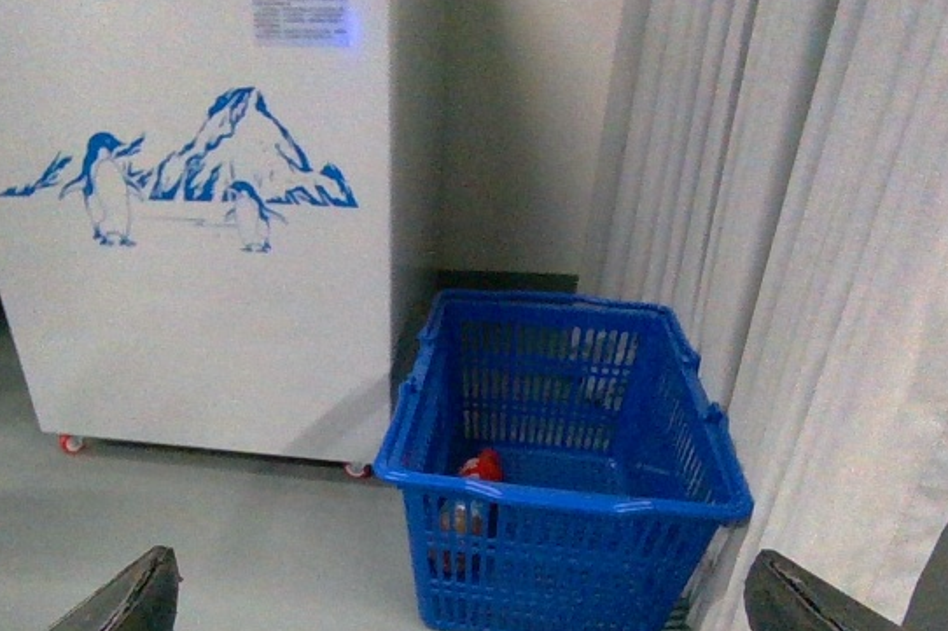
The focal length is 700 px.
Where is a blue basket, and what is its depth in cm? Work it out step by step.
Position in the image: (576, 554)
Endpoints: (382, 447), (750, 493)
Size in the image = sqrt((750 - 382)^2 + (493 - 447)^2) = 371 px
Actual size: about 33.6 cm
Distance = focal length * actual size / size in the image = 700 * 33.6 / 371 = 63.4 cm
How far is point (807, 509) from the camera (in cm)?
55.5
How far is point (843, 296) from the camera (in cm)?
48.6
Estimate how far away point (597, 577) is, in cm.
70.9
